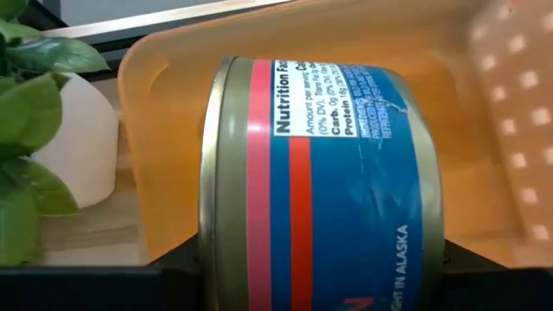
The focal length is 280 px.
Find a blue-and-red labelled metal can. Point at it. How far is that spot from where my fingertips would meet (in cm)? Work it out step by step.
Where the fingertips would meet: pixel (304, 206), depth ≈ 11.0 cm
Blue-and-red labelled metal can: pixel (321, 223), depth ≈ 5.1 cm
Forward = object depth - fingertip depth = 5.1 - 11.0 = -5.9 cm
Right of the fingertips ≈ -0.2 cm
Down from the fingertips ≈ -0.7 cm
Straight-line distance = sqrt(forward^2 + right^2 + down^2) = sqrt((-5.9)^2 + (-0.2)^2 + (-0.7)^2) = 5.9 cm
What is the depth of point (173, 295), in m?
0.039
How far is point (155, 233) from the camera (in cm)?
11.0
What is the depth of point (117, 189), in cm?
17.0
